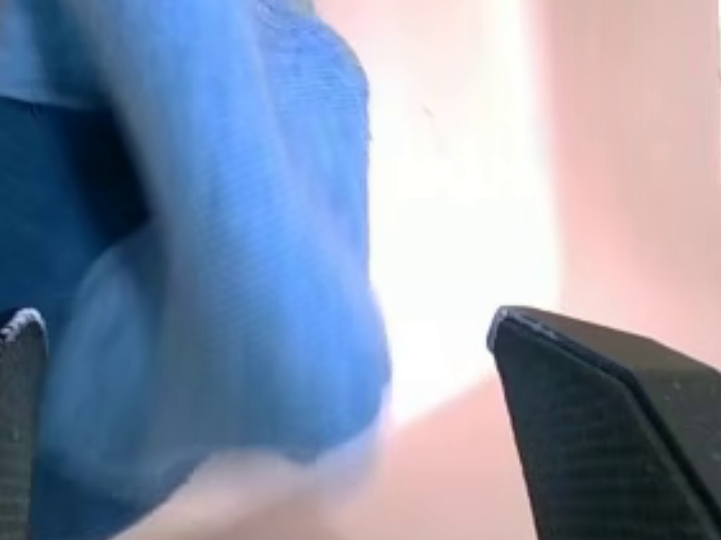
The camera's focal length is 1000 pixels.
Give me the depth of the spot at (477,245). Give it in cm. 26.4
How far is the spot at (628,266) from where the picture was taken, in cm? 26.8
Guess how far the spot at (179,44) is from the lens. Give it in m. 0.094
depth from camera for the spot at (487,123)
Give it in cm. 25.9
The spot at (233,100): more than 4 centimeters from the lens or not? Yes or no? Yes.
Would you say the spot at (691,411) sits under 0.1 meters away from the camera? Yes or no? Yes.
